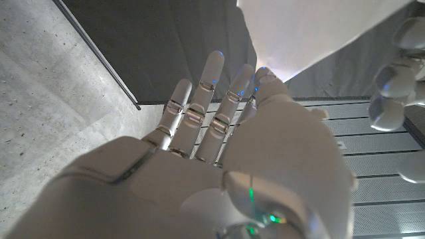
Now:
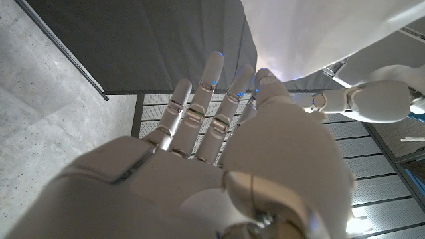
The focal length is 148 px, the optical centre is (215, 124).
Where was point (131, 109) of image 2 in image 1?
[158, 118]
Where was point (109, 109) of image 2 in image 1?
[140, 118]
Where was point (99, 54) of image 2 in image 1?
[135, 69]
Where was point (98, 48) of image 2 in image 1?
[135, 64]
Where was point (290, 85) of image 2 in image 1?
[320, 93]
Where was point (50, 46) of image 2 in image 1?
[98, 65]
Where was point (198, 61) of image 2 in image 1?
[222, 71]
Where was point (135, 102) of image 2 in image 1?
[162, 111]
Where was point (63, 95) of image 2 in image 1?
[105, 105]
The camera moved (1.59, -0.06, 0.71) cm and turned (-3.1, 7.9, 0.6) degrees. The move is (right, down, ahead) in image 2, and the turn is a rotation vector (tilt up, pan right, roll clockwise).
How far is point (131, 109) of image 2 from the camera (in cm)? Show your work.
In image 1: (158, 118)
Lens distortion: small
Without the rotation = (158, 118) rotated by (3.1, -7.9, -0.6) degrees = (133, 110)
Disparity in x = 133 − 131 = 2 px, too small to triangulate
Depth by eye ≈ 149.6 cm
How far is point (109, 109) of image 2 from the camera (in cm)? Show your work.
In image 1: (140, 118)
Lens distortion: small
Without the rotation = (140, 118) rotated by (3.1, -7.9, -0.6) degrees = (112, 110)
Disparity in x = 112 − 109 = 3 px, too small to triangulate
Depth by eye ≈ 111.3 cm
